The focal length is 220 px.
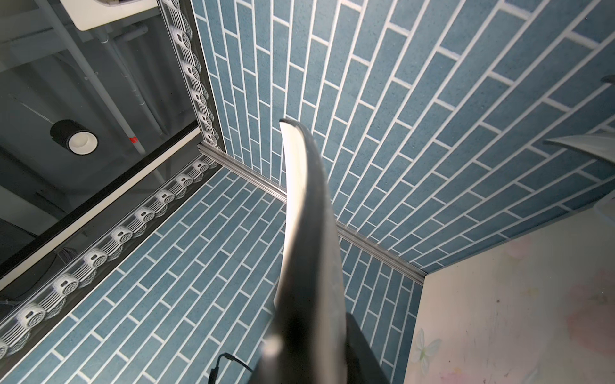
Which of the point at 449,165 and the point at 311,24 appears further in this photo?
the point at 449,165

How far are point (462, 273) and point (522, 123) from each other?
0.37 m

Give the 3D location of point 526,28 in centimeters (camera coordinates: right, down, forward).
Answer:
(26.8, -20.5, 27.3)

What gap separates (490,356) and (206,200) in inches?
33.28

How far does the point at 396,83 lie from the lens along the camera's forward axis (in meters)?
0.39

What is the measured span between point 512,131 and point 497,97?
2.44 inches

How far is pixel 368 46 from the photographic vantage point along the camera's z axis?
14.57 inches

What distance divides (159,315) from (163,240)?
205mm

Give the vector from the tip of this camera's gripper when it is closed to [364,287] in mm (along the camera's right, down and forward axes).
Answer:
(171, 219, 628)

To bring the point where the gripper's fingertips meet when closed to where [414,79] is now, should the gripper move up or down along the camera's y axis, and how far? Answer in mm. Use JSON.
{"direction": "up", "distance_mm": 245}

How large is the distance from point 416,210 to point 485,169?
0.19m

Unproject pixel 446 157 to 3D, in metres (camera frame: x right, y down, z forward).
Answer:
(0.269, -0.082, 0.438)

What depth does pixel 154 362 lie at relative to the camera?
0.54 metres

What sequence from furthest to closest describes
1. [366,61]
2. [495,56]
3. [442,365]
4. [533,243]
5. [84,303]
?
[84,303]
[442,365]
[533,243]
[366,61]
[495,56]

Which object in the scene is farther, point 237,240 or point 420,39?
point 237,240

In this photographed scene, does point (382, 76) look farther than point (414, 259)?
No

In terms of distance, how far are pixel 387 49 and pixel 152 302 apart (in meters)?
0.79

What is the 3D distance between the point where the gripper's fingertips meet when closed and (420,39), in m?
0.40

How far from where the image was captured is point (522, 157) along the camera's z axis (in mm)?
374

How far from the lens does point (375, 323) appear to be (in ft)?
2.21

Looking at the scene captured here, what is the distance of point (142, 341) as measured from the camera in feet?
1.81

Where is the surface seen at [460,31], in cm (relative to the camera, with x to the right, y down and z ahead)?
(20.6, -22.4, 30.4)

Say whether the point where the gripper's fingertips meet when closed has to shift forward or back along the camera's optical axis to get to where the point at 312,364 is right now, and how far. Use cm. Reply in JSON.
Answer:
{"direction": "back", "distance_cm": 2.2}

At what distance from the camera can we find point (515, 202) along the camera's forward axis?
0.43 metres

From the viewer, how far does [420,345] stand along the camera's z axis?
0.58 m

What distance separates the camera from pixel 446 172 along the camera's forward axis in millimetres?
460

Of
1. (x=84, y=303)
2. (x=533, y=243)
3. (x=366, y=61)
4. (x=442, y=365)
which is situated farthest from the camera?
(x=84, y=303)
